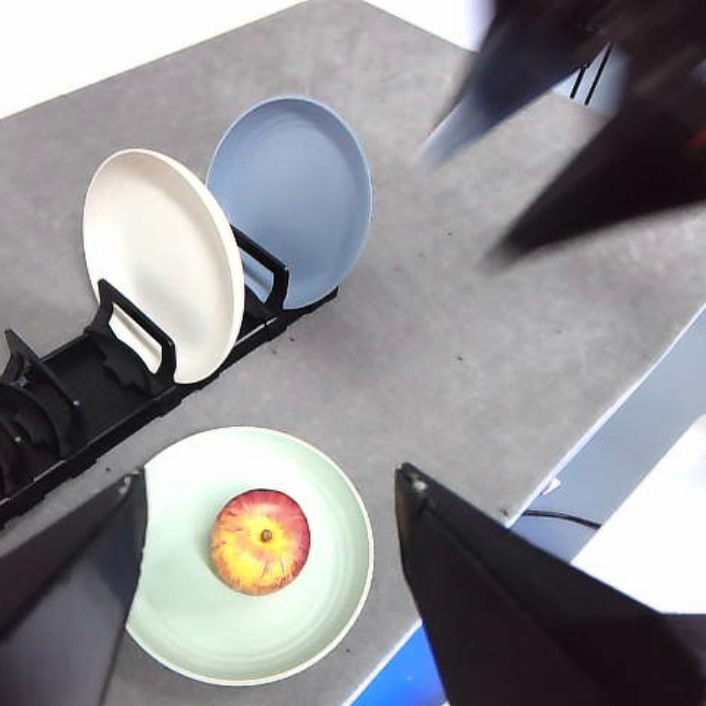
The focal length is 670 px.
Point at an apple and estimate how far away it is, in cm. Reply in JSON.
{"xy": [259, 543], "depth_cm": 46.6}
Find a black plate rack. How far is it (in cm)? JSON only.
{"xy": [5, 441], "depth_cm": 55.0}
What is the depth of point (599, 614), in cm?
7.7
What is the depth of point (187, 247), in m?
0.564
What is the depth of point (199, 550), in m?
0.522
